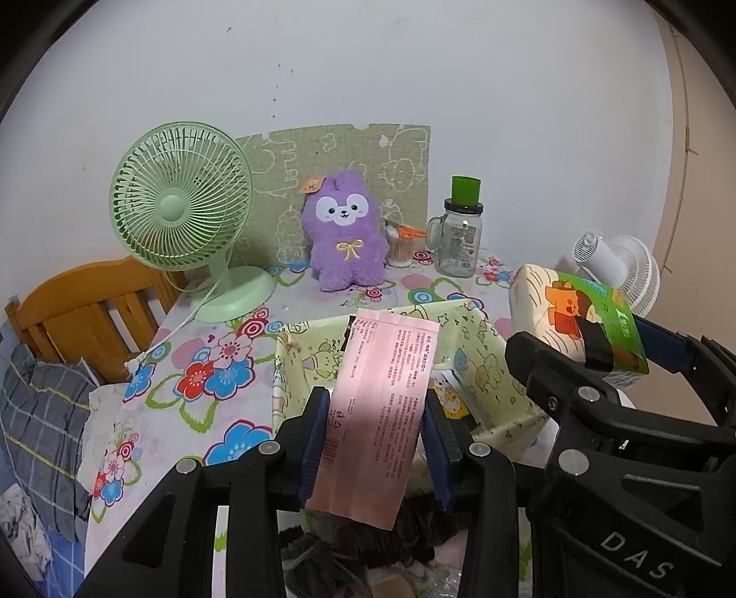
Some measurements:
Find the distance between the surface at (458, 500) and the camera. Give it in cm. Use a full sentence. From where the picture was taken, the surface at (458, 500) is about 6.1 cm away.
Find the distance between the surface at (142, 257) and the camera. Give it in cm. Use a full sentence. From where the picture was taken, the surface at (142, 257) is about 30.3 cm away.
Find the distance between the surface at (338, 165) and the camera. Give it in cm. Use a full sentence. From where the picture was taken, the surface at (338, 165) is about 48.7 cm away.
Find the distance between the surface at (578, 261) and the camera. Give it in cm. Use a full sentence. From where the picture was taken, the surface at (578, 261) is about 56.5 cm away.
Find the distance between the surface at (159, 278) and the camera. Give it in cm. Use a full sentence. From where the picture was taken, the surface at (159, 278) is about 48.6 cm away.
